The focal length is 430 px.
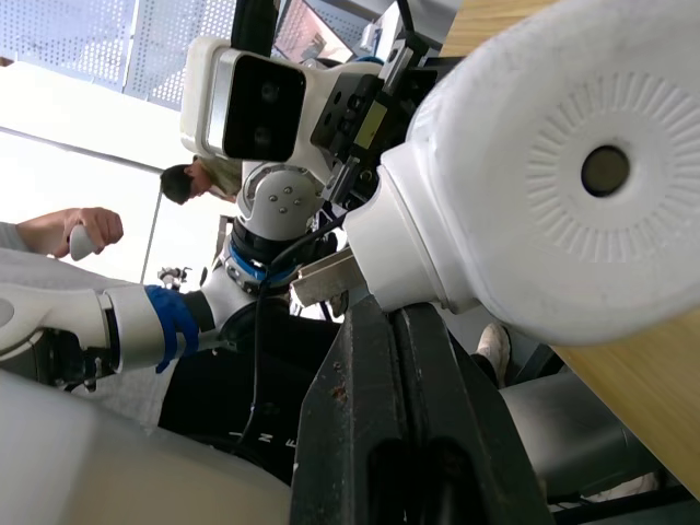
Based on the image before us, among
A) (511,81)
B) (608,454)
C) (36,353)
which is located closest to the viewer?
(511,81)

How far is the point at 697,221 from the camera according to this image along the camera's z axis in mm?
72

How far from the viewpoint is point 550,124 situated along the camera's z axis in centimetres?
6.8

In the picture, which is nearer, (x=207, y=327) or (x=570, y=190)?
(x=570, y=190)

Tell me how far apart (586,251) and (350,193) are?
0.122m

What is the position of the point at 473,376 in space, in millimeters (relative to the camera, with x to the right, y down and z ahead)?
(19, 17, 67)

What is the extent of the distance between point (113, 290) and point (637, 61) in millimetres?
340

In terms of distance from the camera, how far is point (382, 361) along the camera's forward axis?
6.8cm

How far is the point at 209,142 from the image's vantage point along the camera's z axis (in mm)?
170

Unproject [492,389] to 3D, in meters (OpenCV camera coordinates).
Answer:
(0.022, 0.019, 0.066)

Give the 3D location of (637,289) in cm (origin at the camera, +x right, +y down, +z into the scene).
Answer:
(4.9, 0.4, 7.3)

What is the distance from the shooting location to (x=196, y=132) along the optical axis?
0.561 ft

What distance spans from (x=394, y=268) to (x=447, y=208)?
0.015 metres

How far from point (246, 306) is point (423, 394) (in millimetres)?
305

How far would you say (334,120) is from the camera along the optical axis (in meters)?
0.176

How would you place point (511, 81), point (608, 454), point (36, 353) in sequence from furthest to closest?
point (608, 454), point (36, 353), point (511, 81)

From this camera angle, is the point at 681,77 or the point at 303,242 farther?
the point at 303,242

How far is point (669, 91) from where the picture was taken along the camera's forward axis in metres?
0.066

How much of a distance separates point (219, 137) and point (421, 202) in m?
0.117

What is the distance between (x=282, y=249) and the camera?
324 mm

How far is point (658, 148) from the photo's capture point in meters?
0.070

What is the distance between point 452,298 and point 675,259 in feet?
0.126
